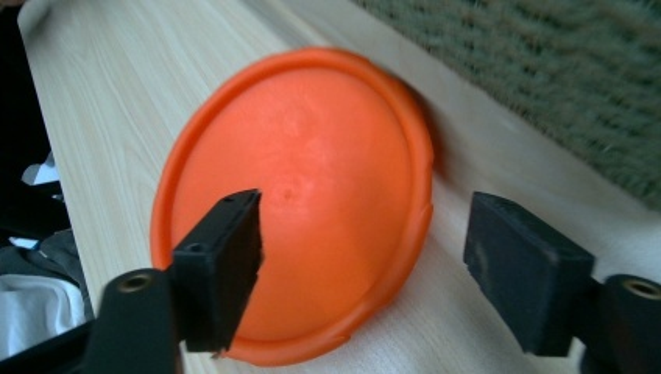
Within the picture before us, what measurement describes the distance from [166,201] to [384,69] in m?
0.137

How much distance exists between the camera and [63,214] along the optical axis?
520 mm

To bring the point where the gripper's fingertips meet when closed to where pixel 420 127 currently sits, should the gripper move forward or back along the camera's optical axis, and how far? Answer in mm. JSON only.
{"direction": "forward", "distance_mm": 22}

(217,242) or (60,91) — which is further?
(60,91)

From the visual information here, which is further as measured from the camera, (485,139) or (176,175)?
(176,175)

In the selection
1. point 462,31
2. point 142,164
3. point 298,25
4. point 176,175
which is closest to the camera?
point 462,31

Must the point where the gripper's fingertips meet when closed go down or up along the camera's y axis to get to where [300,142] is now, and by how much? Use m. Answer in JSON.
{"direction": "up", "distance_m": 0.029}

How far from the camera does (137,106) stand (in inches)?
10.25

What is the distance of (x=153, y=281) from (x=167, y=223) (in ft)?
0.426

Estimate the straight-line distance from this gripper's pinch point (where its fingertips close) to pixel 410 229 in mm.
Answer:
29

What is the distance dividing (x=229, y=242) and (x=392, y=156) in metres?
0.090

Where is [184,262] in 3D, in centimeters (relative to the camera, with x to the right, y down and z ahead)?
(-2.8, 1.5, 6.6)

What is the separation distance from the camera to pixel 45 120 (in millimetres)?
318

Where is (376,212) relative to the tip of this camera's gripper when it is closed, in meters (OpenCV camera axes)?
(0.011, 0.004, 0.033)

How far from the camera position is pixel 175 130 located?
232 millimetres

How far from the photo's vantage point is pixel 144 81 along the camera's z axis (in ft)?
0.877

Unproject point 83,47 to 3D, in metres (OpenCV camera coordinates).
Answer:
(-0.243, -0.138, 0.332)

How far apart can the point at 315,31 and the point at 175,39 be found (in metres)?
0.133

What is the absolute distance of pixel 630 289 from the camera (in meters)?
0.062

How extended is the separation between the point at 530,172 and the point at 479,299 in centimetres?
5.3

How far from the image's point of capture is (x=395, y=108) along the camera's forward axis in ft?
0.465

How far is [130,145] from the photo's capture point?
0.250m

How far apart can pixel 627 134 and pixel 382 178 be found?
8.1cm

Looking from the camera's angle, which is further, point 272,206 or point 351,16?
point 351,16

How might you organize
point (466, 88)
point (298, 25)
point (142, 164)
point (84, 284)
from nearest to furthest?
point (466, 88)
point (298, 25)
point (142, 164)
point (84, 284)

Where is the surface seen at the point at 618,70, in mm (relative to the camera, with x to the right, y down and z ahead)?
(72, -29, 84)

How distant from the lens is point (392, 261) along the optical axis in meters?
0.129
